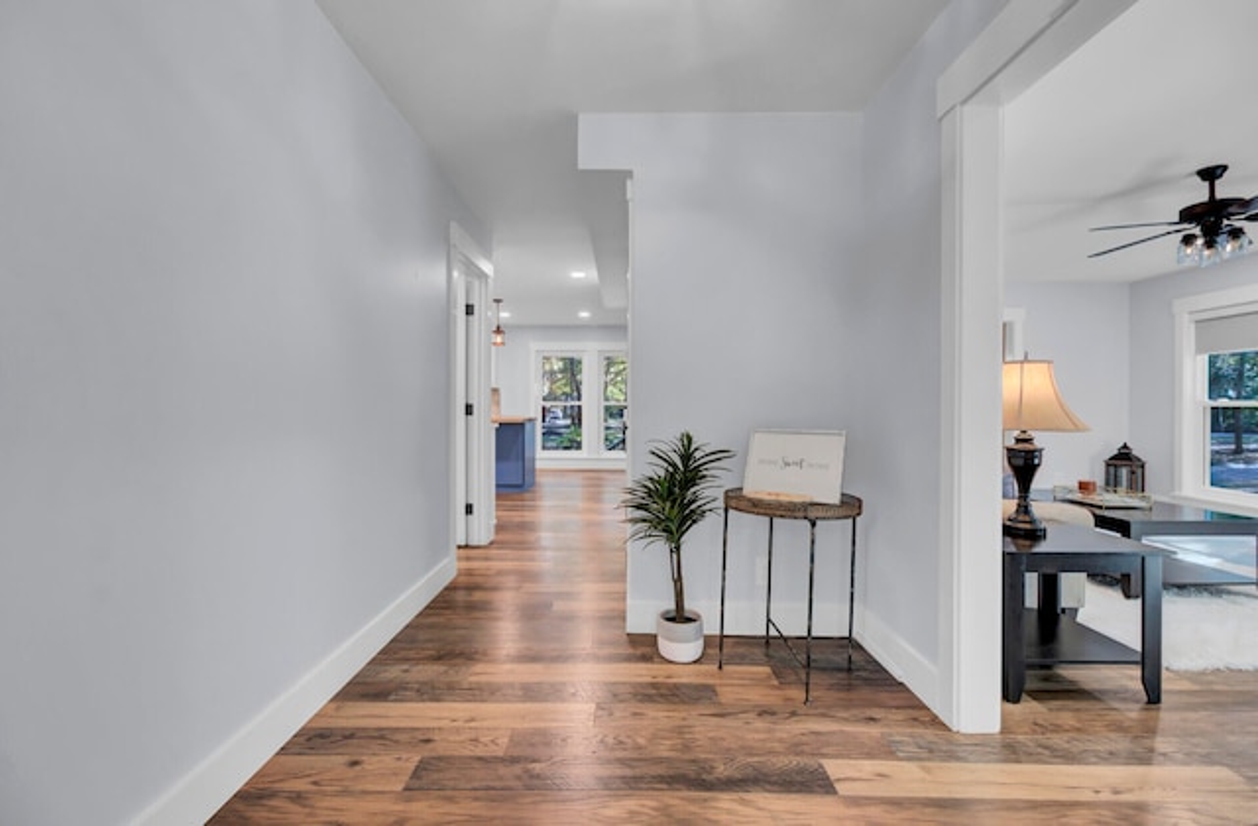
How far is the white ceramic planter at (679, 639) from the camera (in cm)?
251.6
